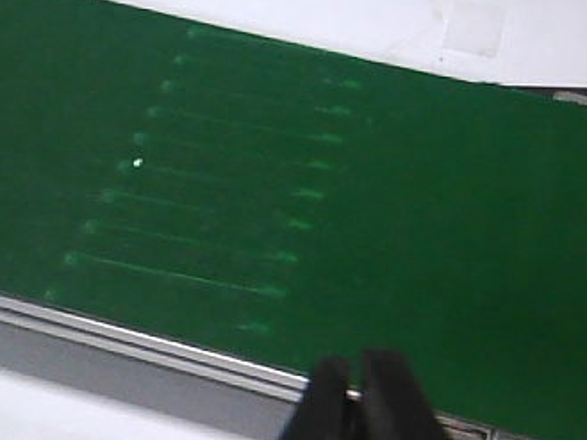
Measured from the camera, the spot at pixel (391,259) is 12.4 in away.
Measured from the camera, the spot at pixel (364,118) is 13.8 in away.
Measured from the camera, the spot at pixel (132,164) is 13.4 in away.
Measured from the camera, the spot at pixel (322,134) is 13.6 in away.
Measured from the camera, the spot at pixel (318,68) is 14.4 in away.
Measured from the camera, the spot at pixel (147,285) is 12.2 in away.
